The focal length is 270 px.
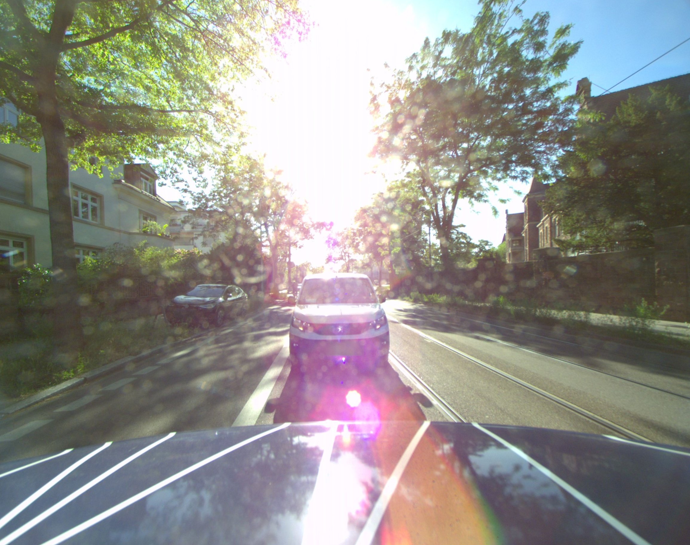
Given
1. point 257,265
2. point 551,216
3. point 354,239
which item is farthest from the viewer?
point 354,239

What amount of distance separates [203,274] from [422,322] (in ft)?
61.5

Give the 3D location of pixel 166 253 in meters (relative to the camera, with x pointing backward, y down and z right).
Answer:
(-18.41, -1.26, -12.40)

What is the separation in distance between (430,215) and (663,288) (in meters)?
9.42

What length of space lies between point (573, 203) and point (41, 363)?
20.5 m

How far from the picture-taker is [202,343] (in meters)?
7.71

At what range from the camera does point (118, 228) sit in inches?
680

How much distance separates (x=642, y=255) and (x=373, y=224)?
23281 millimetres

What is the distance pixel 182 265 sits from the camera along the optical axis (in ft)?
69.2

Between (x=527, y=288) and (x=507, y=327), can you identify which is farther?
(x=527, y=288)

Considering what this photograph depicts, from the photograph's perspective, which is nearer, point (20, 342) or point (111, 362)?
point (111, 362)

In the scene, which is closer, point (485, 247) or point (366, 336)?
point (366, 336)

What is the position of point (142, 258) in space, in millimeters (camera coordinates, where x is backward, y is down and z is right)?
(-17500, -897, -13410)

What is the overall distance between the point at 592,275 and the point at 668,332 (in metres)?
3.77

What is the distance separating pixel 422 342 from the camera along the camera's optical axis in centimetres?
741

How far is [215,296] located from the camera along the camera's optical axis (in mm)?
10682

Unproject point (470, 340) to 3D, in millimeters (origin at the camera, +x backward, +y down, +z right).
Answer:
(-7934, 1972, 3630)

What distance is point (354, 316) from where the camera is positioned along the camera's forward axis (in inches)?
184

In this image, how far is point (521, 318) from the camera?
9.63m

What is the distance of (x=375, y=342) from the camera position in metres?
4.29

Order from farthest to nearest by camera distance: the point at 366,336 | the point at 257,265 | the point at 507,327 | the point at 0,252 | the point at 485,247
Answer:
1. the point at 485,247
2. the point at 257,265
3. the point at 0,252
4. the point at 507,327
5. the point at 366,336

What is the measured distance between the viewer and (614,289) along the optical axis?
10012 mm

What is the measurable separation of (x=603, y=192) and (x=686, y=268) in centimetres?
1101
